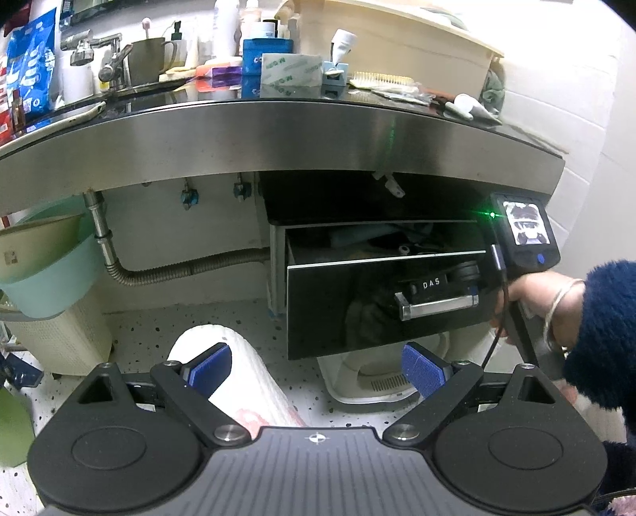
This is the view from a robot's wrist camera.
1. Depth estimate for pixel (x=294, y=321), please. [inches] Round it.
16 in
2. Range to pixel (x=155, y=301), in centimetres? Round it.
99 cm
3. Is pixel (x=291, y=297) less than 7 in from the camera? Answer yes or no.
no
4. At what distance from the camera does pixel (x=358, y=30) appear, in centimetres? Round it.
35 cm
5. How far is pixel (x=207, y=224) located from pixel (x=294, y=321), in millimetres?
570 mm
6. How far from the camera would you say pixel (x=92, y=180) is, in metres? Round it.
0.22 m
